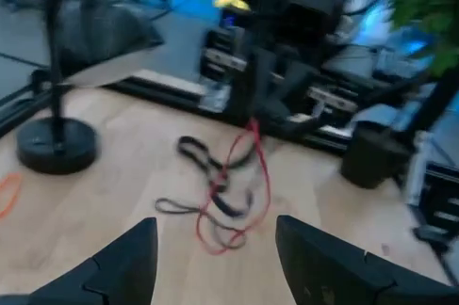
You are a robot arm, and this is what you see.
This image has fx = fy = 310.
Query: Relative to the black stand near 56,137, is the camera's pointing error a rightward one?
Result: yes
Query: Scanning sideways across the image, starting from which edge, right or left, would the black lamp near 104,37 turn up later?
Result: right
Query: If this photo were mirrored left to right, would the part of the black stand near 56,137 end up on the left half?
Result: no
